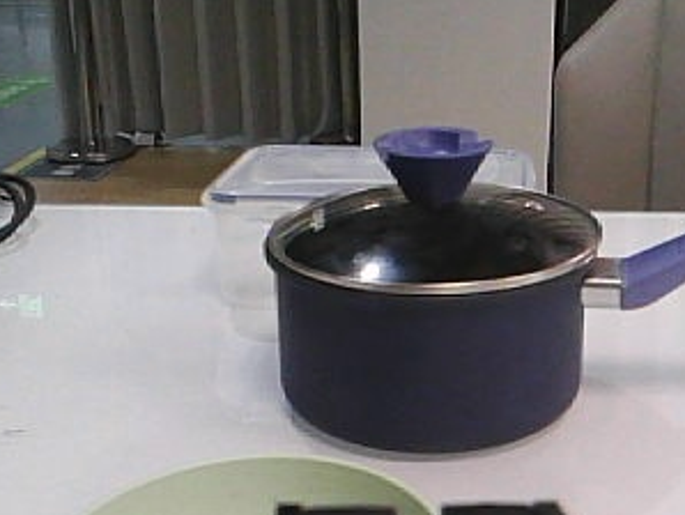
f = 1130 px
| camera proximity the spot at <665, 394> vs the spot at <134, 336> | the spot at <665, 394> |
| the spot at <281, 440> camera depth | 56.6 centimeters |
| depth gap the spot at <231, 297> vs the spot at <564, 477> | 22.6 centimeters |
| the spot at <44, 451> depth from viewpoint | 56.3 centimeters |
